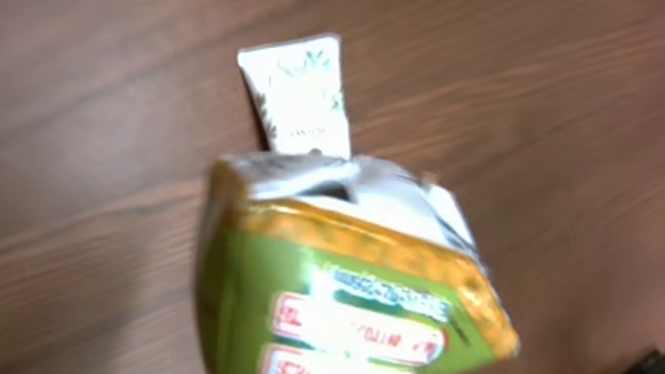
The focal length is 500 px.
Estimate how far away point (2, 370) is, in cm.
31.8
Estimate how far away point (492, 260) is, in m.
0.475
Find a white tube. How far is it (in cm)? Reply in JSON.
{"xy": [291, 68], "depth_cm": 36.5}
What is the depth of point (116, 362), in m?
0.345
